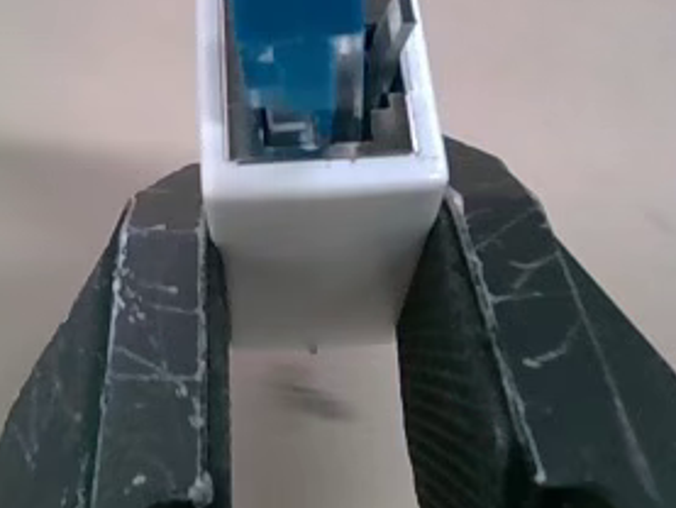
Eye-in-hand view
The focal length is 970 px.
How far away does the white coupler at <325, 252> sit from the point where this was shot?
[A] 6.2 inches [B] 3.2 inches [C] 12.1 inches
B
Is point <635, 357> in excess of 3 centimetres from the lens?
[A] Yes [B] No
A
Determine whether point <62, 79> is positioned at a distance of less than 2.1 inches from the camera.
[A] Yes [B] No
B
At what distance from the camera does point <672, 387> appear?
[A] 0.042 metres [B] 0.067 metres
B
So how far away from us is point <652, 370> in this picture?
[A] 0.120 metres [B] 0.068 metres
B
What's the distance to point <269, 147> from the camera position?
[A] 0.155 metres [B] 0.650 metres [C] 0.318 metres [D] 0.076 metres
D
